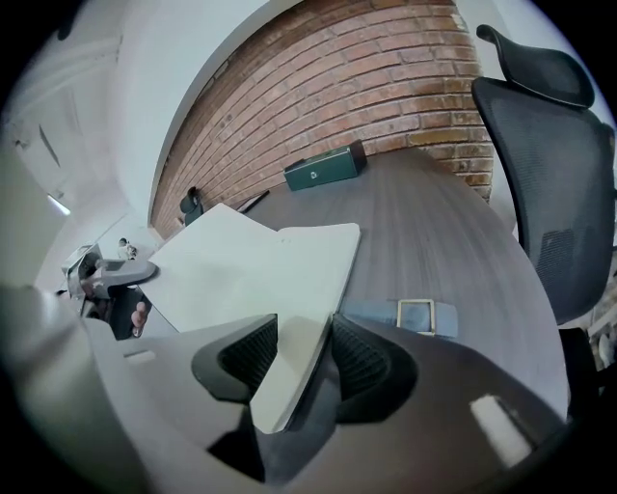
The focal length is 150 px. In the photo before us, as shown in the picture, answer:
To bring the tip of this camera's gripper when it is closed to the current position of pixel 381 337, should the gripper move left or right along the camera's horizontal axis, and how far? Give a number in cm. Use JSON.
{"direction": "right", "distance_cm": 4.4}

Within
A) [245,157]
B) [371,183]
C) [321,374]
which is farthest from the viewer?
[245,157]

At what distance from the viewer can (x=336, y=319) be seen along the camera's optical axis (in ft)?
0.303

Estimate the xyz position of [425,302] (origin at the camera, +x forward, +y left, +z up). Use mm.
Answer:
(84, -87, -42)

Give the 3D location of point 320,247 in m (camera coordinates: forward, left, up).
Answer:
(0.150, -0.016, -0.003)

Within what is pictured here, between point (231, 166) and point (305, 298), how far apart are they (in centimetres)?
94.8

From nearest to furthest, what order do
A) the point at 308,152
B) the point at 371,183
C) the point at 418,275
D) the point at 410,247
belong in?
the point at 418,275, the point at 410,247, the point at 371,183, the point at 308,152

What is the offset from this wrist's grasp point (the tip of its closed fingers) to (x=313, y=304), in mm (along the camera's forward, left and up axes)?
(9, -14, 3)

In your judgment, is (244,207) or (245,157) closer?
(244,207)

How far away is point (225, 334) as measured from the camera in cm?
6.1

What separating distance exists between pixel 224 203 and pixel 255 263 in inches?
43.40

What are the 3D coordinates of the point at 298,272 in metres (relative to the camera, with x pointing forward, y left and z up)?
(0.138, 0.007, -0.027)

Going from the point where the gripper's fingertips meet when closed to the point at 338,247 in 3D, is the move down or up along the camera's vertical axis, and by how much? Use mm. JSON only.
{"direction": "up", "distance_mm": 50}

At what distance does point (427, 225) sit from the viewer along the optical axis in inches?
5.45

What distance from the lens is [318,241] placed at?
0.156 m

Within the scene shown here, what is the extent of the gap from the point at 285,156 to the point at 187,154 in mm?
869

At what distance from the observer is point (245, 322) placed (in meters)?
0.080

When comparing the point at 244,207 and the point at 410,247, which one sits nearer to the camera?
the point at 410,247

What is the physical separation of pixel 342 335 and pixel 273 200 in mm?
524

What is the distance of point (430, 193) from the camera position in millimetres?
177

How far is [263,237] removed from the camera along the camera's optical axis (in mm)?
194

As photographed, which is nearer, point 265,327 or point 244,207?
point 265,327

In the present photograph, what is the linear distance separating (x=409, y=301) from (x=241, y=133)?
0.899m

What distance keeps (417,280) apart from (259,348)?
0.423 feet

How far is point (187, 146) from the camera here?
30.02 inches

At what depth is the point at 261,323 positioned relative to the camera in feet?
0.273

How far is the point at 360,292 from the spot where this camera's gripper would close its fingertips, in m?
0.057
